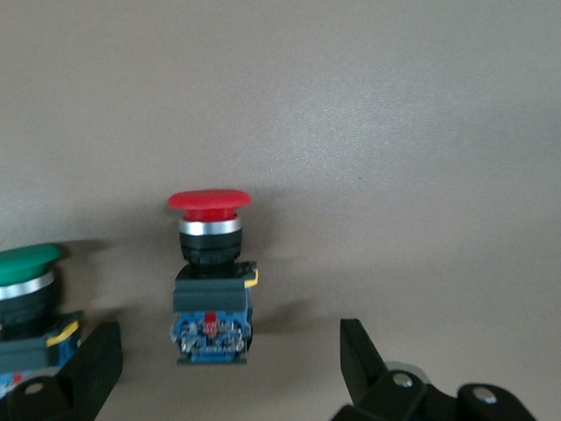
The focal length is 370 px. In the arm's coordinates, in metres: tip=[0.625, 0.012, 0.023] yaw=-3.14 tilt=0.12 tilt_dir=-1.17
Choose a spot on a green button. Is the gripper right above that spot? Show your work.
Green button: at (13, 304)
Going straight down, the gripper lands at: (232, 320)
Error right in the picture ~ -0.104 m
Error up in the picture ~ 0.007 m
Picture right, in the arm's axes = (cos(yaw), sin(yaw)) = (cos(-3.14), sin(-3.14)) = (-1.000, -0.002)
Picture up, in the arm's axes = (-sin(yaw), cos(yaw)) = (0.002, -1.000)
Move = error right * picture right + error up * picture up = -0.104 * (-1.000, -0.002) + 0.007 * (0.002, -1.000) = (0.104, -0.007) m
New position = tip + move = (0.625, 0.012) + (0.104, -0.007) = (0.729, 0.005) m
Distance to move = sqrt(0.104**2 + (-0.007)**2) = 0.104 m
Lined up (within 0.02 m)? 0.104 >= 0.02, so no
